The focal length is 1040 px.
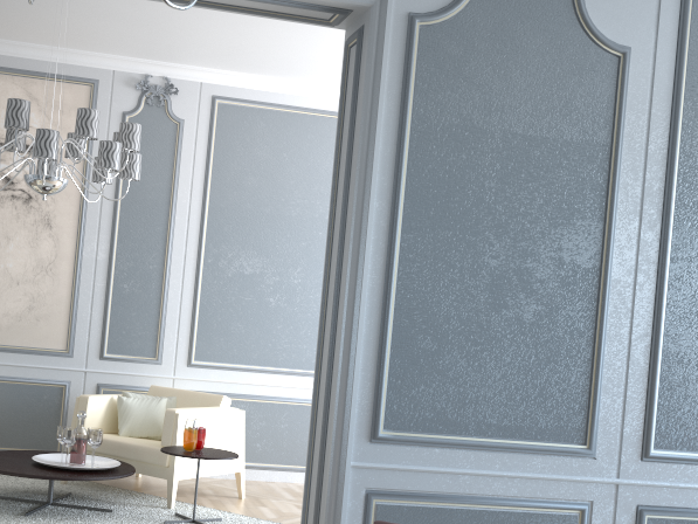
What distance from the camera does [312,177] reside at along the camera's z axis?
7.19 metres

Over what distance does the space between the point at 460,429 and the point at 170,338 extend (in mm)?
3691

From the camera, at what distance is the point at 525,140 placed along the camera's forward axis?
3644 millimetres

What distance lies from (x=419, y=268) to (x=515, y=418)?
619 mm

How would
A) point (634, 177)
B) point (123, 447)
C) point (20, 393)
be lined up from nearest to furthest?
point (634, 177) → point (123, 447) → point (20, 393)

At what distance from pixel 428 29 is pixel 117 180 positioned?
147 inches

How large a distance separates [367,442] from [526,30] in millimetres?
1510

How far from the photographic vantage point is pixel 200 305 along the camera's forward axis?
6.94 metres

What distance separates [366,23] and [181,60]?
3.46 metres

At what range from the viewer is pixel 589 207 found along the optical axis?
12.2 feet

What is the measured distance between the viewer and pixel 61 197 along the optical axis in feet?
22.0

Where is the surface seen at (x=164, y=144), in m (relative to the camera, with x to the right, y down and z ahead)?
(-1.24, -0.79, 6.91)

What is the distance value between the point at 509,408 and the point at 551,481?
0.30 meters

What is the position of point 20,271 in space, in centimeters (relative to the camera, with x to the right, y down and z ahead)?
(-214, 6, 662)

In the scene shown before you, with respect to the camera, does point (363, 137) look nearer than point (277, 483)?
Yes

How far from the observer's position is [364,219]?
3.48 metres

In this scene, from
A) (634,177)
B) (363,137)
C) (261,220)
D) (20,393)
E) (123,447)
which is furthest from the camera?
(261,220)

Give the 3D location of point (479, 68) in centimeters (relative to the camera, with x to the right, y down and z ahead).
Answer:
(44, -66, 360)

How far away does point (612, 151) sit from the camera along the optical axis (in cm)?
373

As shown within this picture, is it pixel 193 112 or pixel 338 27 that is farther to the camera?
pixel 193 112

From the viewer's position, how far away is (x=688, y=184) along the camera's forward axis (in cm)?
381

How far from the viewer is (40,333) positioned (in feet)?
21.8

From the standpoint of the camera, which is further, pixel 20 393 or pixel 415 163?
pixel 20 393
